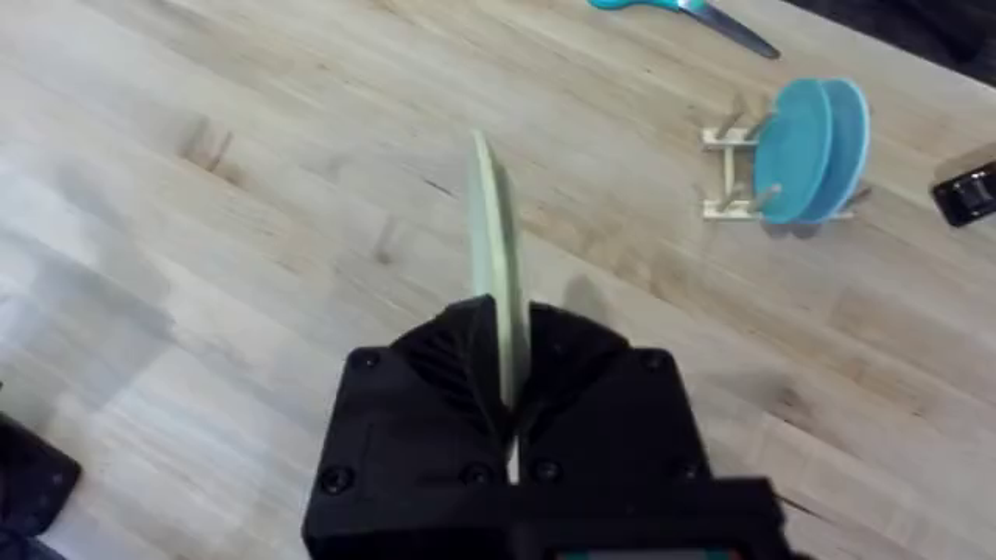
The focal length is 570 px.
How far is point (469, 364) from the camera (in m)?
0.146
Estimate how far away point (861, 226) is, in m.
0.505
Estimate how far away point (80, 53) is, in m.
0.592
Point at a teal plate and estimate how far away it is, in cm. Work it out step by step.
Pixel: (794, 140)
Endpoints: (780, 223), (806, 80)
Apparent span = sqrt((806 - 780)**2 + (223 - 80)**2) = 145 px
Actual span ~ 11.0 cm
Distance from the camera = focal length * actual span / apparent span = 570 * 11.0 / 145 = 43.2 cm
